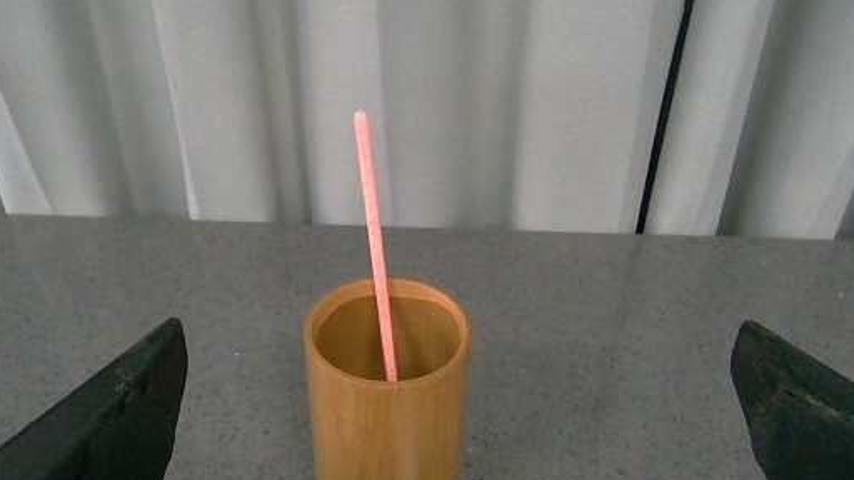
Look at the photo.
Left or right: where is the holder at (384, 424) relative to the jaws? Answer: Left.
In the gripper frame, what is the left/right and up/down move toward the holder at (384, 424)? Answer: Left 1.2 cm; down 17.4 cm.
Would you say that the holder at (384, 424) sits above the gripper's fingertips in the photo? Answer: No.
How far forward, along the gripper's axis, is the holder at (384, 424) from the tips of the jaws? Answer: Roughly 13.2 cm.
